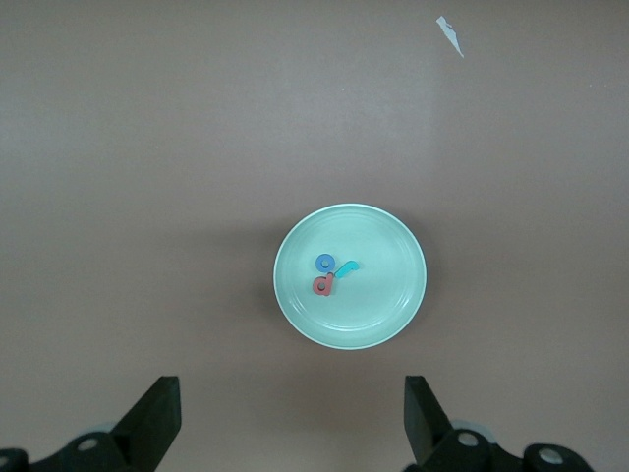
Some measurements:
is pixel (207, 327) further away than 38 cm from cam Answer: Yes
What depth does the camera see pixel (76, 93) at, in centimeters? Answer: It's roughly 48.2 cm from the lens.
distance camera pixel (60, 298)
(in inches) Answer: The camera is 21.2 in from pixel (60, 298).
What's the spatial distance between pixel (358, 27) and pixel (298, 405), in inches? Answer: Best guess: 20.5 in.
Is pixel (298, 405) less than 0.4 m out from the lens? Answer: No
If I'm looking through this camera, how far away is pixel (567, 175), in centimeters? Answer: I'd estimate 48.6 cm.
